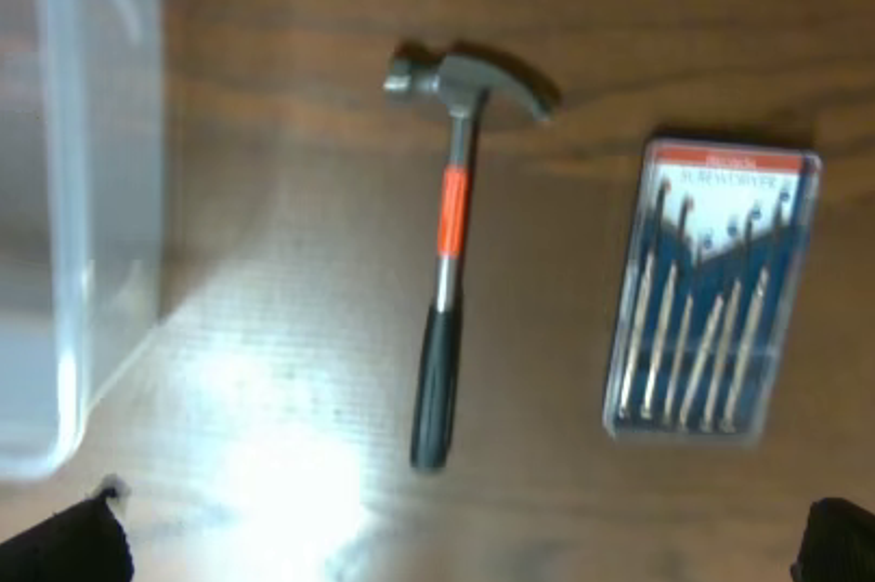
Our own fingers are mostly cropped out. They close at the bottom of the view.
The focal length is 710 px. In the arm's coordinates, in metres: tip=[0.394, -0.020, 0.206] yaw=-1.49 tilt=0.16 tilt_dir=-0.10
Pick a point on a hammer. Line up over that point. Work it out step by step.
Hammer: at (455, 76)
Spot straight below the gripper: (445, 250)
Gap right in the image: about 0.005 m
Gap up in the image: about 0.070 m
Image right, in the arm's axes = (cos(yaw), sin(yaw)) = (cos(-1.49), sin(-1.49)) = (0.081, -0.997)
Image up, in the arm's axes = (-sin(yaw), cos(yaw)) = (0.997, 0.081)
Move = gap right * image right + gap up * image up = 0.005 * (0.081, -0.997) + 0.070 * (0.997, 0.081) = (0.070, 0.001) m
New position = tip + move = (0.394, -0.020) + (0.070, 0.001) = (0.464, -0.019) m
Length of the move = sqrt(0.070^2 + 0.001^2) = 0.070 m
Already lined up (within 0.02 m)? 0.070 >= 0.02, so no
